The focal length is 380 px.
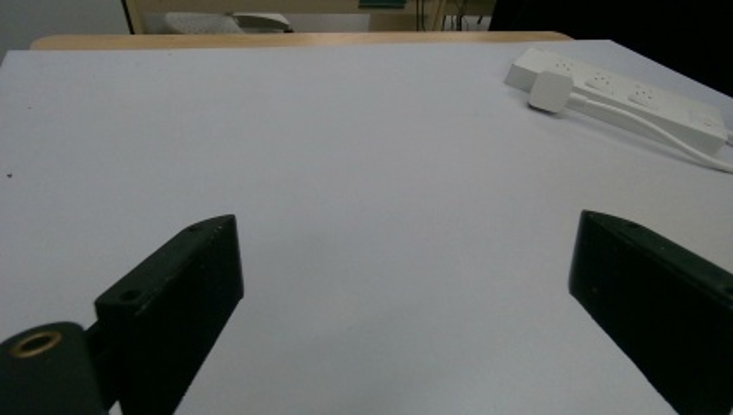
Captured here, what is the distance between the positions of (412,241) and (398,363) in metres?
0.08

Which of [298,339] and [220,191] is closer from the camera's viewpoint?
[298,339]

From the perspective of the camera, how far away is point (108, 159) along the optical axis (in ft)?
0.80

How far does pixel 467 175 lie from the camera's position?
287 millimetres

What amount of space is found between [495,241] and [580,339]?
0.07 metres

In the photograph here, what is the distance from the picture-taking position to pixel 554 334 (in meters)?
0.19

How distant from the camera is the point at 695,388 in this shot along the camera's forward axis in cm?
6.6

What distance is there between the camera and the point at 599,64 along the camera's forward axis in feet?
1.75

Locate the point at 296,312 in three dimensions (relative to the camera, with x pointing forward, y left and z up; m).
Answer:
(0.184, 0.034, -0.051)

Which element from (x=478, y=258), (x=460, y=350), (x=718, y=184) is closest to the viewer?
(x=460, y=350)

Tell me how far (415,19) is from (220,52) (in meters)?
1.48

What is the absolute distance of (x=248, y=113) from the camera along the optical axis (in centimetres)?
30.9

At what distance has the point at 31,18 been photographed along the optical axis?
109.3cm

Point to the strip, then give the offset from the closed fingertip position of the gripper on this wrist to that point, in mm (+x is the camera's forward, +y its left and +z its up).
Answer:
(623, 95), offset (275, -258, 124)

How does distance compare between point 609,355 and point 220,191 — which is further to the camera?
point 220,191

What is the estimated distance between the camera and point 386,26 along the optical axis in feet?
6.33

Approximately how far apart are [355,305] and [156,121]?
0.695ft

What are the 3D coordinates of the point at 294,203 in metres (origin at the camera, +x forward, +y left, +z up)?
(0.239, 0.046, 0.003)
